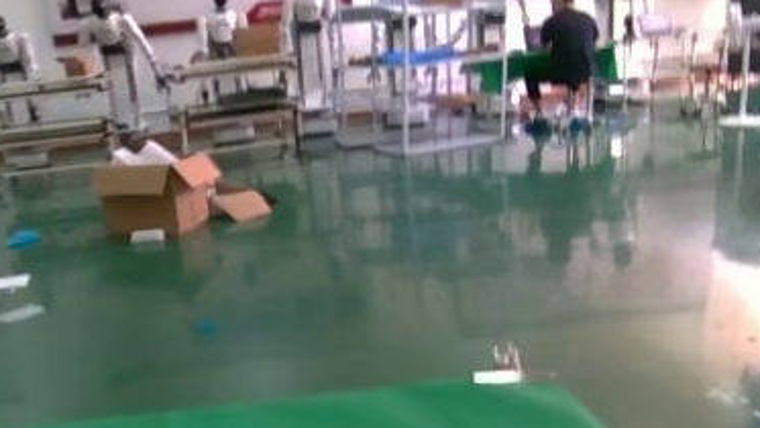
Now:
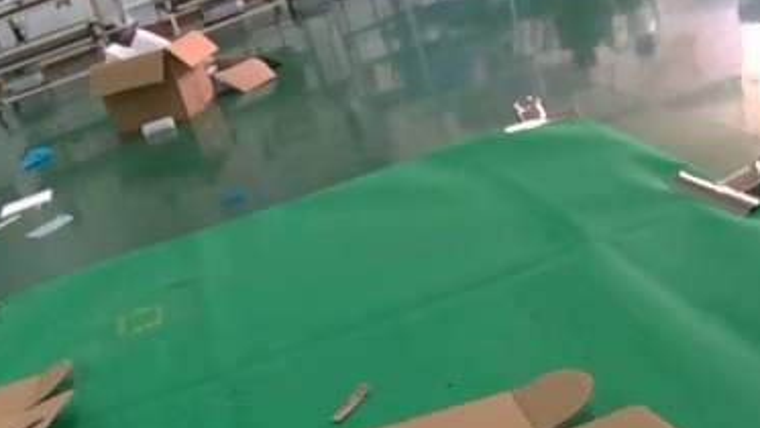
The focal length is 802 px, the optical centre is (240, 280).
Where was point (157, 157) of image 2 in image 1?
[140, 265]
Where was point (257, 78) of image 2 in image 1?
[253, 210]
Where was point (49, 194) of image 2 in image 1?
[26, 280]
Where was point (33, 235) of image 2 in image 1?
[1, 319]
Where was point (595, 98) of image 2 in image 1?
[568, 304]
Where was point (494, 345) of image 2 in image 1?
out of view
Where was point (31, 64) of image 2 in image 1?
[38, 145]
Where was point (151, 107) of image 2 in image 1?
[145, 216]
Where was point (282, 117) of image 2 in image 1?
[268, 250]
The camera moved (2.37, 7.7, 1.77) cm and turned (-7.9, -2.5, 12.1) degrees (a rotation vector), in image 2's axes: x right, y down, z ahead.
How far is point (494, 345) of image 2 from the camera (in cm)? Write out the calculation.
Same point in image 1: out of view, so can't triangulate
Depth by eye ≈ 47.5 cm
